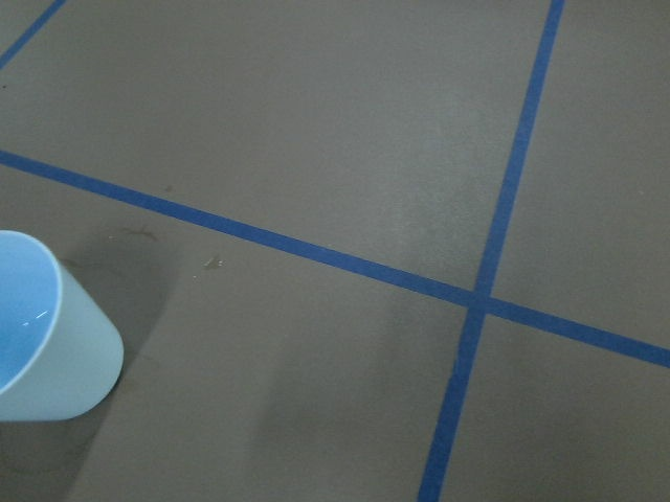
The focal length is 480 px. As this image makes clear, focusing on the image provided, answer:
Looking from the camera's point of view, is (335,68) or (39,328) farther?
(335,68)

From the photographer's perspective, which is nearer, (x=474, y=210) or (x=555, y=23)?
(x=474, y=210)

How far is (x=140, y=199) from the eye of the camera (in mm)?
311

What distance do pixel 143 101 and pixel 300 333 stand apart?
0.21m

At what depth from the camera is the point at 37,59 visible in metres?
0.38

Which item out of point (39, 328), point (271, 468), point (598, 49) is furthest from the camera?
point (598, 49)

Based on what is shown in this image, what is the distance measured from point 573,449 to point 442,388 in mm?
67

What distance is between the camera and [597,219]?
0.950 ft

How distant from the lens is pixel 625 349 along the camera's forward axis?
254mm

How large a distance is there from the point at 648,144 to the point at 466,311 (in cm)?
17.1

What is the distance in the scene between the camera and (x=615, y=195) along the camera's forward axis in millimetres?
296

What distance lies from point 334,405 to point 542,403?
10.6 cm

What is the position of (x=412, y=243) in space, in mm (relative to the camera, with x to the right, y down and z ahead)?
(46, -4, 288)

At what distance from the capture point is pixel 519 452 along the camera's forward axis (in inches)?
9.24

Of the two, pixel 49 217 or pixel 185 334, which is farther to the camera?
pixel 49 217

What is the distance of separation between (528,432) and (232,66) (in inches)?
12.23

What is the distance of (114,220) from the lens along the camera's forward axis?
0.30 m

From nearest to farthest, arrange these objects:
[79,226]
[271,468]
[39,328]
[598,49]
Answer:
[271,468] → [39,328] → [79,226] → [598,49]

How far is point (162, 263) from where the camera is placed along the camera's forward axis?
29.0 cm

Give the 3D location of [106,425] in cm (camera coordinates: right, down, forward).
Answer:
(-11.8, 9.1, 24.9)

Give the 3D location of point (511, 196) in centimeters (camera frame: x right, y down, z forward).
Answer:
(10.9, -3.3, 29.9)

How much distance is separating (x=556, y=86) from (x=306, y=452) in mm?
291

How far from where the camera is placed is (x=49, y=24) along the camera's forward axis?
1.292 feet
